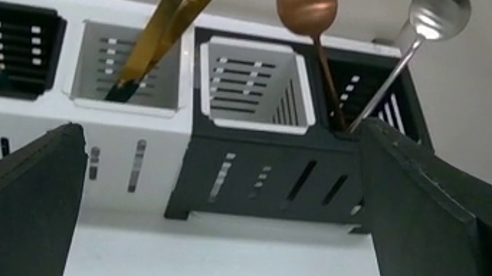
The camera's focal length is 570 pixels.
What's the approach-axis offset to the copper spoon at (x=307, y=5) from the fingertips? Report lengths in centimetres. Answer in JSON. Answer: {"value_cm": 24.1}
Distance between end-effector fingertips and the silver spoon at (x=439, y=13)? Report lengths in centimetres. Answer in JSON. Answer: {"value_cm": 36.6}
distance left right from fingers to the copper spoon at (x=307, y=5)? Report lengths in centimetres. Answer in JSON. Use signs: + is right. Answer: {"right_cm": 5.8}
